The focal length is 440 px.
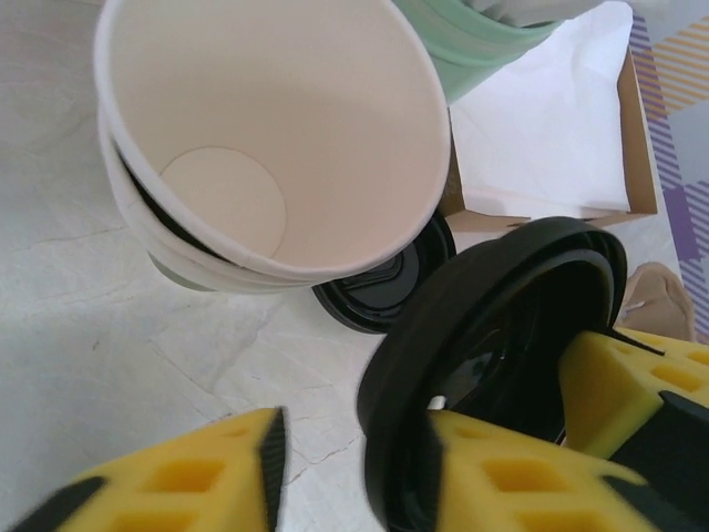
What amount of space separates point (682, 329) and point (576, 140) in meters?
0.189

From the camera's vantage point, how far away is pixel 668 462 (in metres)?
0.091

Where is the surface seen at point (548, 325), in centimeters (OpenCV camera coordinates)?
(6.1, 1.8, 13.2)

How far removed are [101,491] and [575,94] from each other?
40.2 cm

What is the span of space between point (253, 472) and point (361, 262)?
0.053 metres

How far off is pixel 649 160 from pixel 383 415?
1.254 feet

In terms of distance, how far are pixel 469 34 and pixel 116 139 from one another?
119 millimetres

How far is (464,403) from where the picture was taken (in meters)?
0.134

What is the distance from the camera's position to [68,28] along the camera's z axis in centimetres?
22.7

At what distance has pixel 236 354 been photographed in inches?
9.53

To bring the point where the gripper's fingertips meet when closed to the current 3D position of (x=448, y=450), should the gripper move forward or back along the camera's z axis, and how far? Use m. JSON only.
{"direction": "back", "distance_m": 0.019}

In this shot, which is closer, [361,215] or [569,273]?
[569,273]

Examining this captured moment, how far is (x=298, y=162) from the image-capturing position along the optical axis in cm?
18.5

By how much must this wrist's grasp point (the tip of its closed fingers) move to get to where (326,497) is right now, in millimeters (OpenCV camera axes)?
(-14, 99, 160)

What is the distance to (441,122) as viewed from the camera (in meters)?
0.123

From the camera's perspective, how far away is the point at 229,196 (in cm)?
19.7

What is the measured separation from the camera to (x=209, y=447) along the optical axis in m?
0.072

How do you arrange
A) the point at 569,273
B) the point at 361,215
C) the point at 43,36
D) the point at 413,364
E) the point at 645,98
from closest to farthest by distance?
the point at 413,364 < the point at 569,273 < the point at 361,215 < the point at 43,36 < the point at 645,98

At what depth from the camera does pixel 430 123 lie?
124 mm

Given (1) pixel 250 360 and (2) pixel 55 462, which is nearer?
(2) pixel 55 462

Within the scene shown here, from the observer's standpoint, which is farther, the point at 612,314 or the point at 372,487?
the point at 612,314

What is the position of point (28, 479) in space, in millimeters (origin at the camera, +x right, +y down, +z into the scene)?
(-144, 95, 193)

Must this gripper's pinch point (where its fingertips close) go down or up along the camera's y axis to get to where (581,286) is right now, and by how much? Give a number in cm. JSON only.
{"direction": "up", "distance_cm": 3.0}

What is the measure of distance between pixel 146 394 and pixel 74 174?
0.117 m

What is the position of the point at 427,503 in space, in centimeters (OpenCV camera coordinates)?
(1.7, 5.1, 9.3)

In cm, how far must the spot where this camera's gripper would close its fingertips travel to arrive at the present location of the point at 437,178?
6.9

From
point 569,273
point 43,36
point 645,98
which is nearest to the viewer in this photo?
point 569,273
